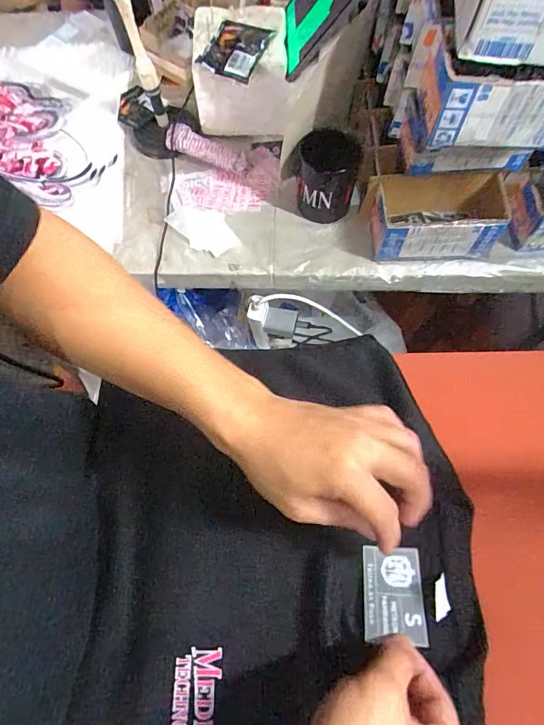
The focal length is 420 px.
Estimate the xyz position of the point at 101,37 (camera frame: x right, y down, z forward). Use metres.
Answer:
(-0.331, -0.630, 0.821)

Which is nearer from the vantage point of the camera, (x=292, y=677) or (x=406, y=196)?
(x=292, y=677)

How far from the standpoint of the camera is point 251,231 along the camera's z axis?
62.5 centimetres

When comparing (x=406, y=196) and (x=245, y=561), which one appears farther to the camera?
(x=406, y=196)

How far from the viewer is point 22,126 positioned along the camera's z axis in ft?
2.425

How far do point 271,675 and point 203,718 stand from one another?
2.19 inches

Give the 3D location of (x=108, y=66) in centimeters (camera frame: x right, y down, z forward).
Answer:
(-31.5, -57.0, 81.7)

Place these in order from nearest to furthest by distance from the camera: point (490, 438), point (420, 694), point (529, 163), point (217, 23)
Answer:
point (420, 694) → point (490, 438) → point (529, 163) → point (217, 23)

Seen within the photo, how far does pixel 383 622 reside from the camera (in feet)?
0.986

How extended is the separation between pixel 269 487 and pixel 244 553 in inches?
3.80

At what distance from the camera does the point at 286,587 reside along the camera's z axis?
1.091 feet

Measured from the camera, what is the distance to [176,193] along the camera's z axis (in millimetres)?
667

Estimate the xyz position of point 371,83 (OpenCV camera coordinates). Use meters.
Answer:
(0.152, -0.429, 0.651)

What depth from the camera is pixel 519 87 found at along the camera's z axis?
391 millimetres

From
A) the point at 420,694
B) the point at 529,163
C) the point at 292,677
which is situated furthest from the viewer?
the point at 529,163

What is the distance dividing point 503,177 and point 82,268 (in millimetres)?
542

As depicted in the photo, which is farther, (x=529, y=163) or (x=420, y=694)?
(x=529, y=163)

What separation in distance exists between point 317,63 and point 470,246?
314 millimetres

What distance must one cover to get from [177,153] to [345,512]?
24.60 inches

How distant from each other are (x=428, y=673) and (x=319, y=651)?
7.8 centimetres

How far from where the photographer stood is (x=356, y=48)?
543 mm

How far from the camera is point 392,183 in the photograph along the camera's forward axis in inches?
22.23

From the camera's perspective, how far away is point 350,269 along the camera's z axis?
593 mm
